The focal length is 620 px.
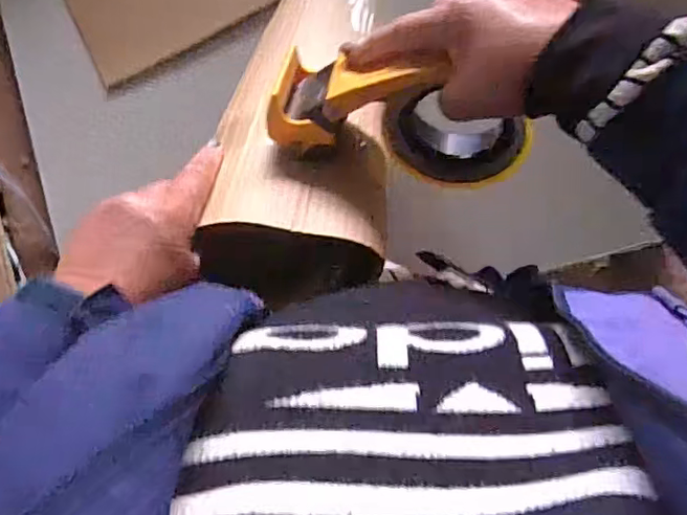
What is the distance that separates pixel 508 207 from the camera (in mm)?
674

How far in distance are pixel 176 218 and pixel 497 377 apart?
0.718 ft

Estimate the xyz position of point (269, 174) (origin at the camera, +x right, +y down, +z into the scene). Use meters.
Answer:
(-0.049, -0.056, 0.409)

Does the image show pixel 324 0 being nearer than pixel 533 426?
No

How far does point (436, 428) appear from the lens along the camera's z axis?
0.685 feet

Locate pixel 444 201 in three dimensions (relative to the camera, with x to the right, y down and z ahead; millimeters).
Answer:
(114, -64, 697)

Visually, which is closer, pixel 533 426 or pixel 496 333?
pixel 533 426

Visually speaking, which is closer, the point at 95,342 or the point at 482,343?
the point at 95,342

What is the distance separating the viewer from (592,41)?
0.297 metres

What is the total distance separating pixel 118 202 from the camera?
14.50 inches

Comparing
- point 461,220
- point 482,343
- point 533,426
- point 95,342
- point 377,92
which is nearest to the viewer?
point 95,342

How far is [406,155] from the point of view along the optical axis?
16.47 inches

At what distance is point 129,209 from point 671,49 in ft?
0.979

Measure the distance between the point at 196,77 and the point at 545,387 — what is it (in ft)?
2.017

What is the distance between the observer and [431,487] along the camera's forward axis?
0.621 feet

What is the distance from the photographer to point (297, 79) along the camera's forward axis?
426mm

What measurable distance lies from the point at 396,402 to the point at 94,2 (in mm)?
716

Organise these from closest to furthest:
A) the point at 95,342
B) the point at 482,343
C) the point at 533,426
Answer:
the point at 95,342 → the point at 533,426 → the point at 482,343

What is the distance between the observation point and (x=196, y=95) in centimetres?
72.1

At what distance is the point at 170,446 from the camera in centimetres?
17.0

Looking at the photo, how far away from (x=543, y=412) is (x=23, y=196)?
71.5 centimetres

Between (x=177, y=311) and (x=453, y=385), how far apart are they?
0.102 m

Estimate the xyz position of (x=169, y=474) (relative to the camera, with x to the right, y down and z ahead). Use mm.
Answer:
(-46, 57, 169)
